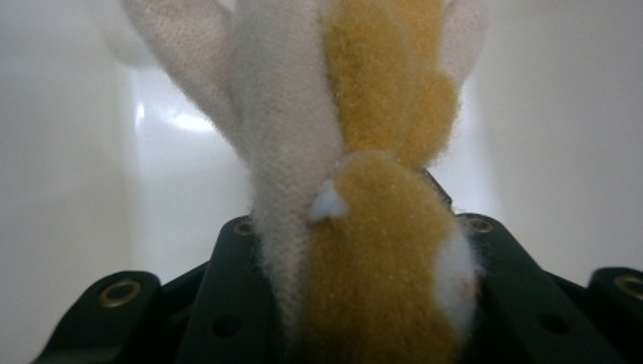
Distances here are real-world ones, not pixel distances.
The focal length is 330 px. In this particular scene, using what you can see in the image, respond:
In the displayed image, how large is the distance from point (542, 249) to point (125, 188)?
22.2 cm

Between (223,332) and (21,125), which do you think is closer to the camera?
(223,332)

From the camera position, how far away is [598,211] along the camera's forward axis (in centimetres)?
18.9

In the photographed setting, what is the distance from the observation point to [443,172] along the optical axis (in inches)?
7.13

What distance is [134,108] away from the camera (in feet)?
0.541

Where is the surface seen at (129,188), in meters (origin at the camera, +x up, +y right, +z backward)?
(-0.003, -0.093, -0.159)

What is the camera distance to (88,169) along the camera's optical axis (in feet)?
0.501

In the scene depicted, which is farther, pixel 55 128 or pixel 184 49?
pixel 55 128

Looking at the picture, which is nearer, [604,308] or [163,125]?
[604,308]

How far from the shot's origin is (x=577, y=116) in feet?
0.648

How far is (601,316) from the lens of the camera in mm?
62

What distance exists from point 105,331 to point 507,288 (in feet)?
0.230

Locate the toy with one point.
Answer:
(363, 228)

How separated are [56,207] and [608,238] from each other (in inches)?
11.31

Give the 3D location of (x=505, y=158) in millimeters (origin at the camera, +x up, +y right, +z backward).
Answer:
(14, 105, -188)

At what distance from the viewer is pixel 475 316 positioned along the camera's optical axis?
0.202 feet

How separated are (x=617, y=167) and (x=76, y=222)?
29.5 cm

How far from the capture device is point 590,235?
18.7 cm
